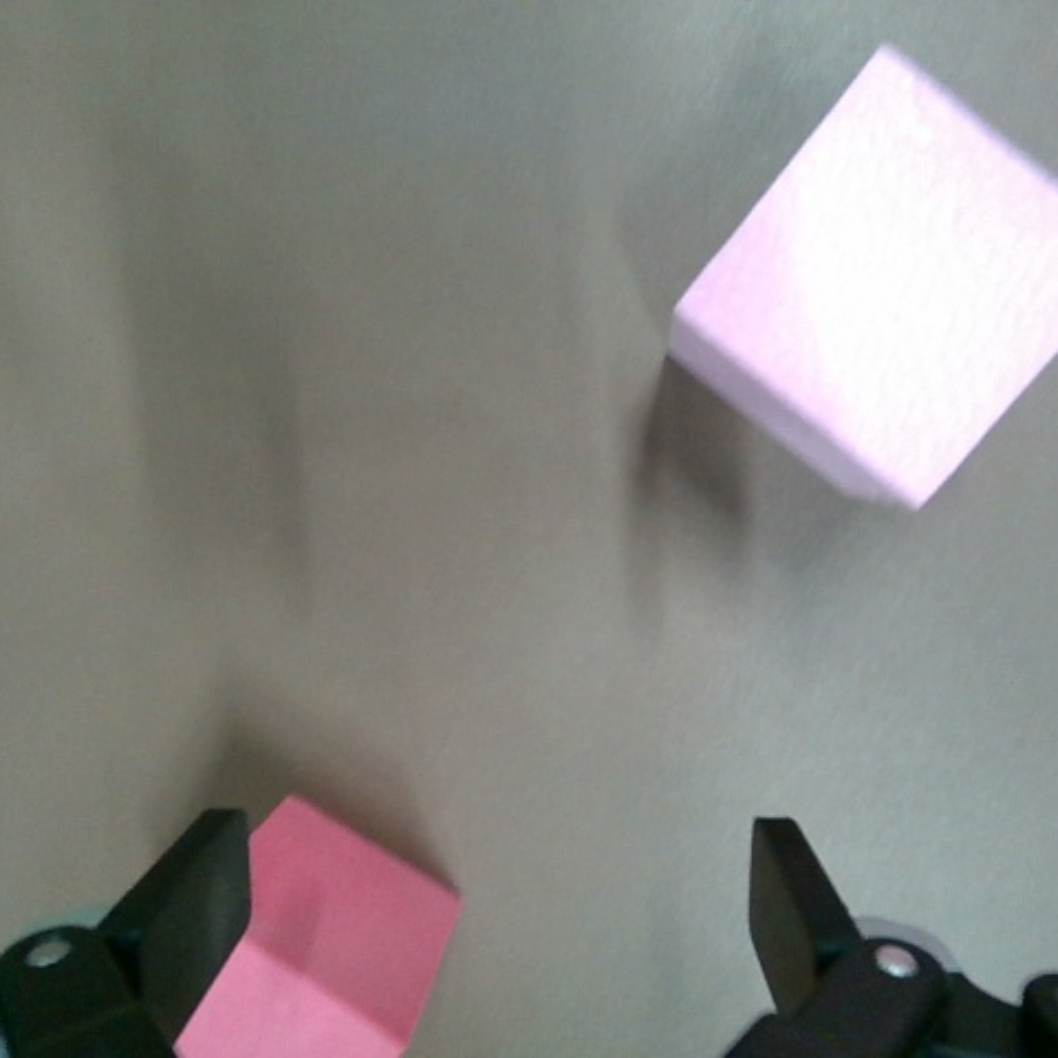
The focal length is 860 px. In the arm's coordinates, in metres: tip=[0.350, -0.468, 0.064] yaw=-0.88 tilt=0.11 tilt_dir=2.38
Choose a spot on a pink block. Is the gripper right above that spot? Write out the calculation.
Pink block: at (902, 276)
Where the gripper would land: (547, 736)
Gap right in the image ~ 0.075 m
Gap up in the image ~ 0.108 m
Image right, in the arm's axes = (cos(yaw), sin(yaw)) = (cos(-0.88), sin(-0.88)) = (0.637, -0.771)
Image up, in the arm's axes = (-sin(yaw), cos(yaw)) = (0.771, 0.637)
Move = gap right * image right + gap up * image up = 0.075 * (0.637, -0.771) + 0.108 * (0.771, 0.637) = (0.131, 0.011) m
Target = tip + move = (0.350, -0.468) + (0.131, 0.011) = (0.481, -0.457) m
Length of the move = sqrt(0.131**2 + 0.011**2) = 0.131 m
Lined up (within 0.02 m)? 0.131 >= 0.02, so no
